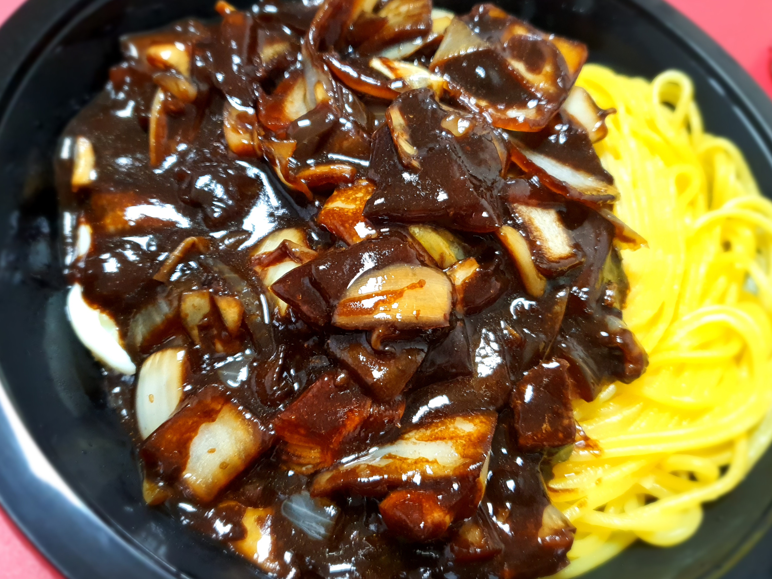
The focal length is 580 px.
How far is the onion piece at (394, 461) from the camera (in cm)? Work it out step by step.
Endpoints: (316, 476), (491, 442)
Actual size ≈ 3.6 cm
Size in the image = √((491 − 316)² + (476 − 442)²) = 178 px
Depth = focal length × actual size ÷ size in the image = 580 × 3.6 ÷ 178 = 11.7 cm
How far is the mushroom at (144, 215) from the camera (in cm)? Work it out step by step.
Endpoints: (88, 218), (188, 219)
Actual size ≈ 2.4 cm
Size in the image = √((188 − 88)² + (219 − 218)²) = 100 px
Depth = focal length × actual size ÷ size in the image = 580 × 2.4 ÷ 100 = 13.9 cm
